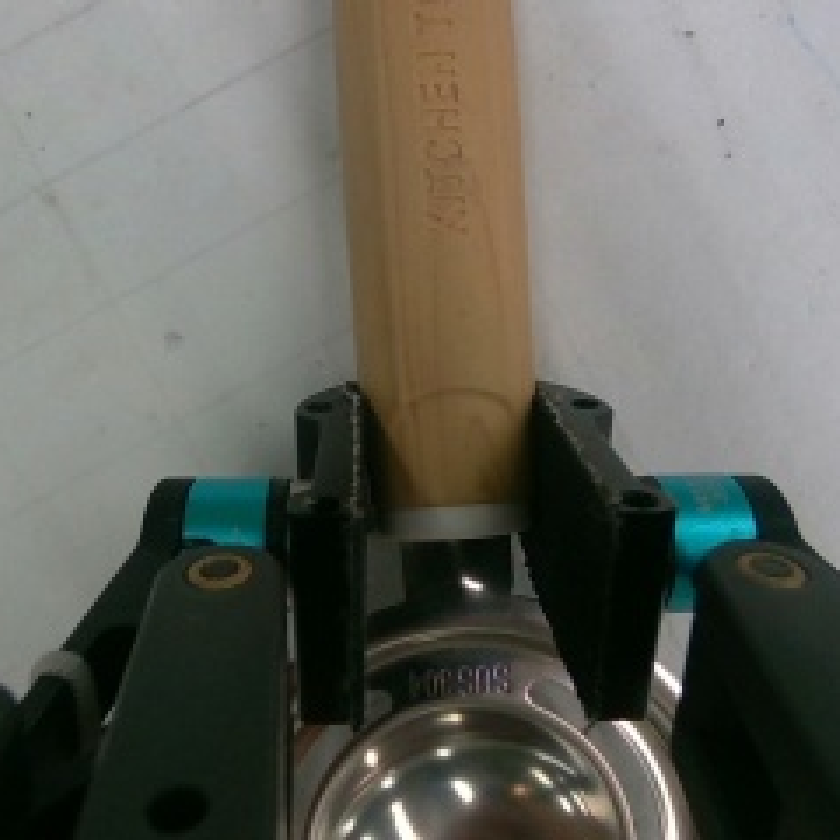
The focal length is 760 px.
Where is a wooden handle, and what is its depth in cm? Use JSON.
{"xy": [425, 61], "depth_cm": 8.3}
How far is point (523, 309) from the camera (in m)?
0.087
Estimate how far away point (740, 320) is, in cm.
11.1
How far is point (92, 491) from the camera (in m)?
0.110
